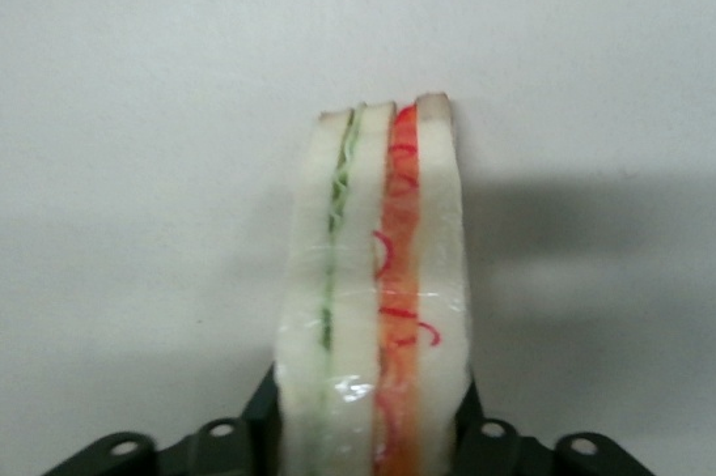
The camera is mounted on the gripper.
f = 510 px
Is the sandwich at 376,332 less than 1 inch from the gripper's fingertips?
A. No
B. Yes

A

